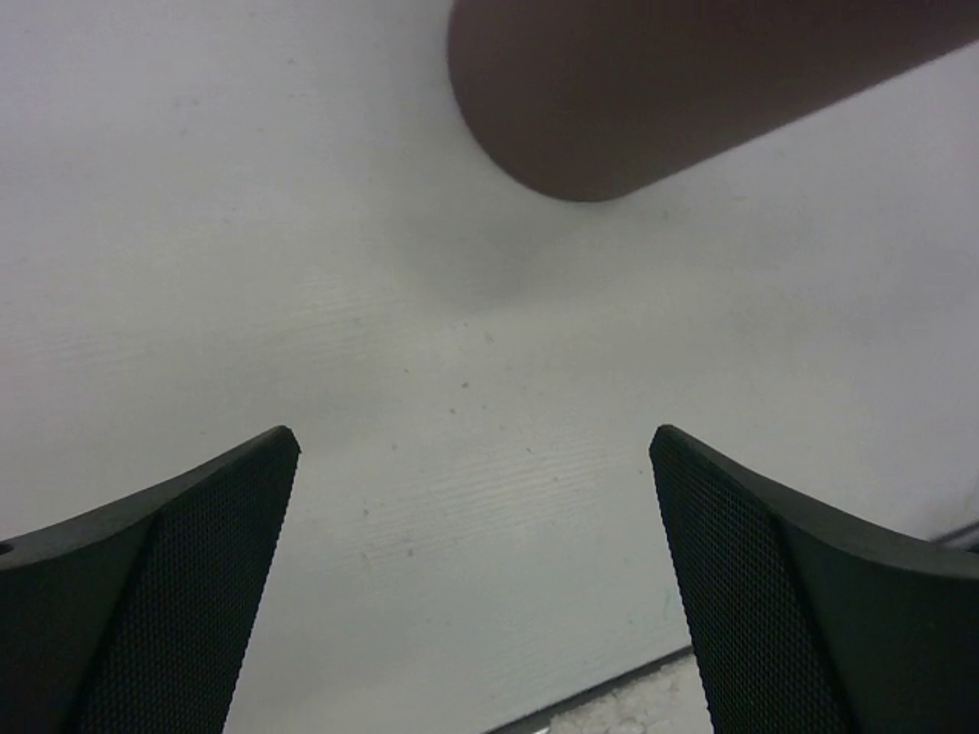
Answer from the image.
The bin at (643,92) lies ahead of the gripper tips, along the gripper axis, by 14.9 cm.
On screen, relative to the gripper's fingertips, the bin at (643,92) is higher.
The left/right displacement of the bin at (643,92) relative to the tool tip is 6.4 cm to the right.
